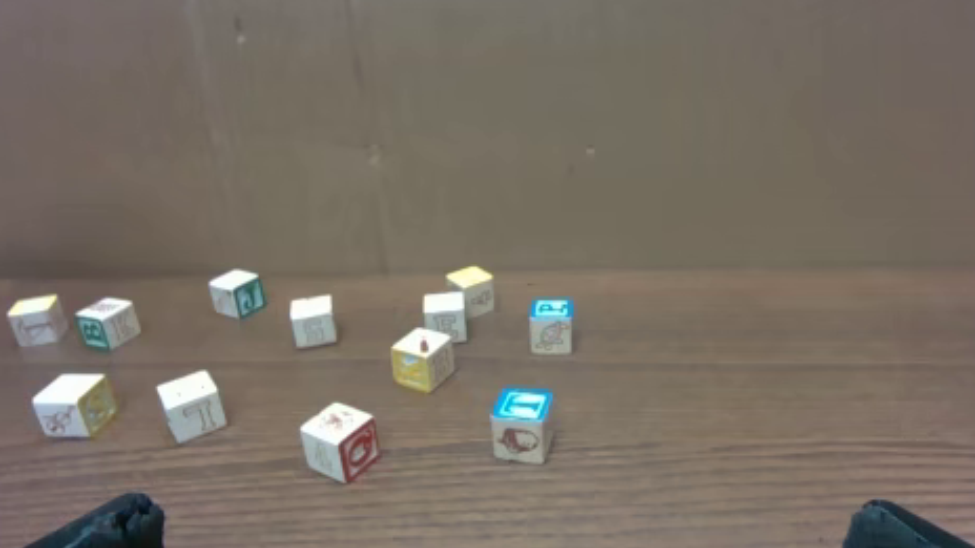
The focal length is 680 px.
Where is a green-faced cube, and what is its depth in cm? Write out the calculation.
Position in the image: (236, 288)
Edges: (215, 305), (262, 281)
Apparent span = √((262 − 215)² + (305 − 281)²) = 53 px
Real span ≈ 4.3 cm
Distance from the camera = focal length × real span / apparent span = 680 × 4.3 / 53 = 55.2 cm
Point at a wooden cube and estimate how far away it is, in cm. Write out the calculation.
Position in the image: (339, 435)
Edges: (309, 465), (373, 417)
Apparent span = √((373 − 309)² + (465 − 417)²) = 80 px
Real span ≈ 4.7 cm
Distance from the camera = focal length × real span / apparent span = 680 × 4.7 / 80 = 40.0 cm
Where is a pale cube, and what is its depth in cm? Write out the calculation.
Position in the image: (188, 395)
Edges: (182, 377), (201, 432)
Apparent span = √((201 − 182)² + (432 − 377)²) = 58 px
Real span ≈ 3.7 cm
Distance from the camera = focal length × real span / apparent span = 680 × 3.7 / 58 = 43.4 cm
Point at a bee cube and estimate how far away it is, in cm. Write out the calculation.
Position in the image: (520, 416)
Edges: (522, 389), (522, 460)
Apparent span = 460 − 389 = 71 px
Real span ≈ 4.1 cm
Distance from the camera = focal length × real span / apparent span = 680 × 4.1 / 71 = 39.3 cm
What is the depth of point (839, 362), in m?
0.473
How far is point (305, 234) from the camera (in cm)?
64.9
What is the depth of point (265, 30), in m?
0.571
